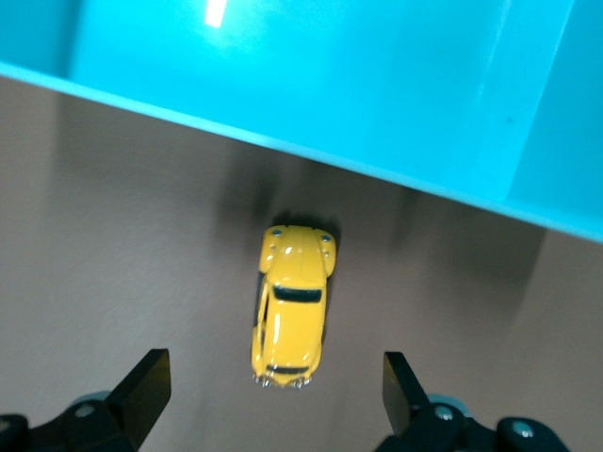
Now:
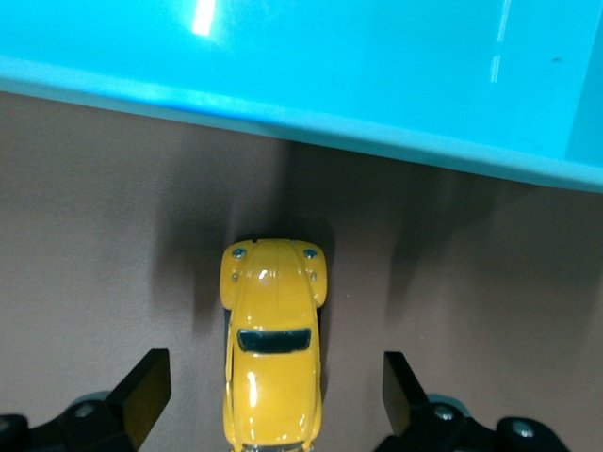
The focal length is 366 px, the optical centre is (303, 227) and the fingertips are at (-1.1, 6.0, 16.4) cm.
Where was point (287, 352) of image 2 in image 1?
[305, 302]
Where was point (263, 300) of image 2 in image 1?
[291, 267]
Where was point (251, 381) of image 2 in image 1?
[277, 320]
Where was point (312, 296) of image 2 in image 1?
[324, 268]
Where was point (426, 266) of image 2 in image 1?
[404, 258]
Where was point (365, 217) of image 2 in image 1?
[365, 217]
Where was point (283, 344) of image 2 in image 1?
[302, 297]
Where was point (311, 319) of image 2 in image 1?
[322, 283]
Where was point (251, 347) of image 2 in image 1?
[280, 297]
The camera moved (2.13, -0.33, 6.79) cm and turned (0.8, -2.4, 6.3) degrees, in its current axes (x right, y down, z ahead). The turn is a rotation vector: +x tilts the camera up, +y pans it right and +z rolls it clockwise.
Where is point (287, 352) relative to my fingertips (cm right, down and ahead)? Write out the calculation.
In image 1: (305, 302)
Lens distortion: small
With the camera's turn undone = (305, 302) rotated by (-0.8, 2.4, -6.3) degrees = (329, 306)
Disparity in y = 306 - 352 = -46 px
Pixels from centre = 306 - 227 = 79 px
Depth = (focal length * move down - pixels from centre * move ahead) / disparity = (366 * (-0.33) - 79 * 6.79) / (-46) = (-120.78 - 536.41) / (-46) = -657.19 / (-46) = 14.3 cm
Right of the camera = (x - centre x) * depth / focal length = (287 - 303) * 14.3 / 366 = -0.6 cm
Down from the camera = (y - centre y) * depth / focal length = (352 - 227) * 14.3 / 366 = 4.9 cm
Offset = (right, down, depth) - fingertips = (-0.6, 4.9, 14.3) - (-1.1, 6.0, 16.4) = (0.5, -1.1, -2.1) cm
Between the fingers? maybe
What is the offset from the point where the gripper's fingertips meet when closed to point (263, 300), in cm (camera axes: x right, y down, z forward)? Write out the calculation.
In image 1: (291, 267)
Lens distortion: small
With the camera's turn undone = (291, 267) rotated by (-0.8, 2.4, -6.3) degrees = (311, 272)
Disparity in x = 311 - 263 = 48 px
Pixels from centre = 311 - 303 = 8 px
Depth = (focal length * move right - pixels from centre * move ahead) / disparity = (366 * 2.13 - 8 * 6.79) / 48 = (779.58 - 54.32) / 48 = 725.26 / 48 = 15.1 cm
Right of the camera = (x - centre x) * depth / focal length = (263 - 303) * 15.1 / 366 = -1.7 cm
Down from the camera = (y - centre y) * depth / focal length = (300 - 227) * 15.1 / 366 = 3.0 cm
Offset = (right, down, depth) - fingertips = (-1.7, 3.0, 15.1) - (-1.1, 6.0, 16.4) = (-0.6, -3.0, -1.3) cm
Between the fingers? no
